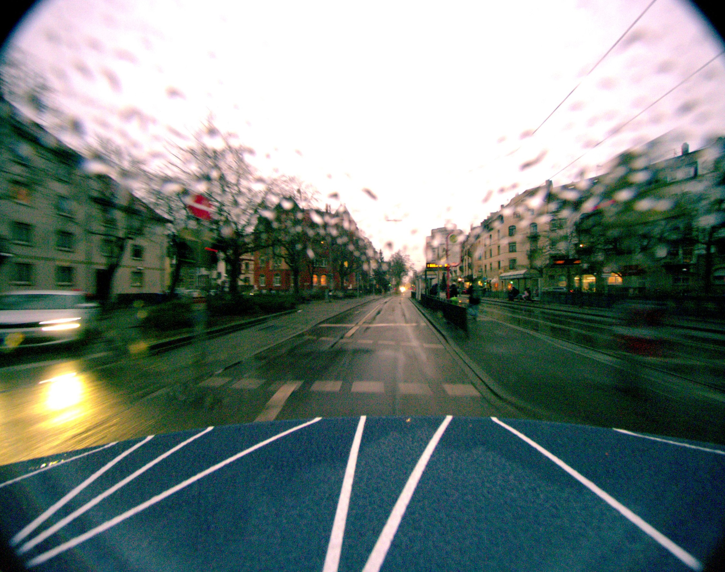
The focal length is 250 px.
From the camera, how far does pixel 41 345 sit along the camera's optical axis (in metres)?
6.38

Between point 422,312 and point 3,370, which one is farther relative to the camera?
point 422,312

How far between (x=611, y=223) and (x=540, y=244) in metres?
55.4

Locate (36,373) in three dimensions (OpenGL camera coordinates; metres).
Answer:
(-6.92, -1.78, -5.38)

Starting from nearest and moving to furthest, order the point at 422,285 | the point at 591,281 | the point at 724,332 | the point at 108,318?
the point at 724,332
the point at 108,318
the point at 422,285
the point at 591,281

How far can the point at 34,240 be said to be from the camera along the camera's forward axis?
64.7 ft

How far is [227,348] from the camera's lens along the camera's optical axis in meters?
7.57

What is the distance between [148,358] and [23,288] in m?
23.8

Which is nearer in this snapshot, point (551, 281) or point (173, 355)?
point (173, 355)

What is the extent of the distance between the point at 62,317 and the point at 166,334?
2431 millimetres

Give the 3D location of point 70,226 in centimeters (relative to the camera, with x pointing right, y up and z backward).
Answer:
(-2569, 541, -2226)

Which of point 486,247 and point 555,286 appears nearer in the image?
point 555,286

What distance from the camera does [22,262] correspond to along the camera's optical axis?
1890 cm

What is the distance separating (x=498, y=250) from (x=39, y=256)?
220 feet

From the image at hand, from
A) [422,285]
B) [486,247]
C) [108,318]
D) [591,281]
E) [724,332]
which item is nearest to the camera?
[724,332]

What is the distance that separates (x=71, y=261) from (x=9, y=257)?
760 centimetres

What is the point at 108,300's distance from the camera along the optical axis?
22157mm

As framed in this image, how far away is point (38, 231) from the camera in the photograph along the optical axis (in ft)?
65.5

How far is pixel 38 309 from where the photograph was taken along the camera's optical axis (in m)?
7.94

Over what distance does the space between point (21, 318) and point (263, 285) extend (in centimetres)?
4815

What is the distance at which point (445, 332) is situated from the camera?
935 centimetres

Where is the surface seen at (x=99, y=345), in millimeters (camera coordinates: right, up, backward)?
(-8515, -1824, -8186)

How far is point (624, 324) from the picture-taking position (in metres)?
3.26
